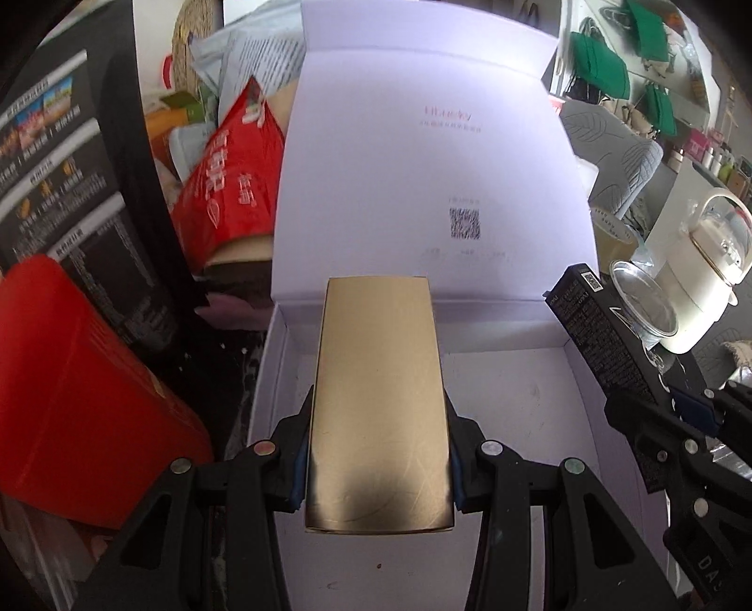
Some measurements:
Input: Before I do anything, I need to know how wide the gold rectangular box located at <379, 434> is. Answer in a sentence.
Output: The gold rectangular box located at <379, 434> has a width of 1.7 inches.
Input: Between the gold rectangular box located at <379, 434> and the white box located at <364, 204>, what's the distance? Answer in a sentence.
Output: The vector from the gold rectangular box located at <379, 434> to the white box located at <364, 204> has a length of 4.9 inches.
